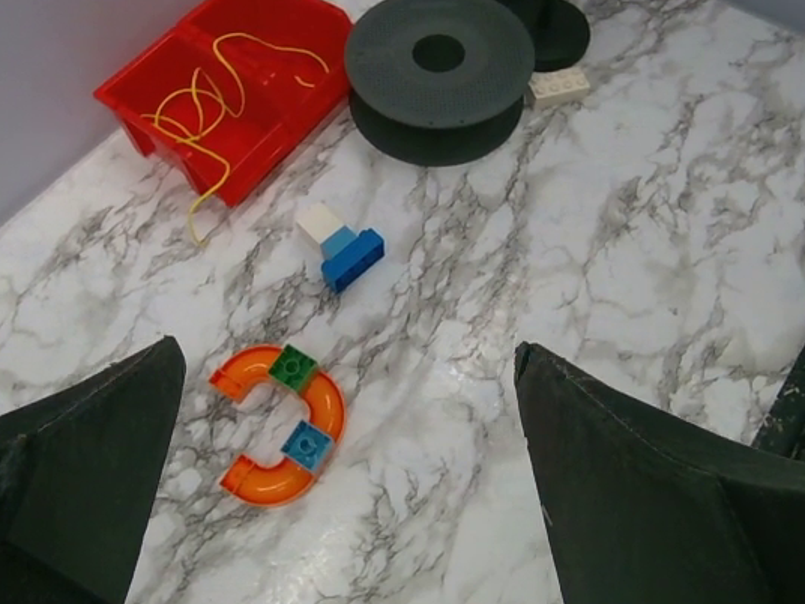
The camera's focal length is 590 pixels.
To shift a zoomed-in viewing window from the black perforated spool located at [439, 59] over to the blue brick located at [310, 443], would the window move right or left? left
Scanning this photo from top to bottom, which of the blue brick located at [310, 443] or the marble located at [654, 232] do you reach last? the blue brick
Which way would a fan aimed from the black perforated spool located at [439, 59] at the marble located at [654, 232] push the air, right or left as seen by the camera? right
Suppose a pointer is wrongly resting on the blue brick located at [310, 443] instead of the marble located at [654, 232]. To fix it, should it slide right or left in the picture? right
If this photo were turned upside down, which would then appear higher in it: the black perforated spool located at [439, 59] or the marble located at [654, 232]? the marble
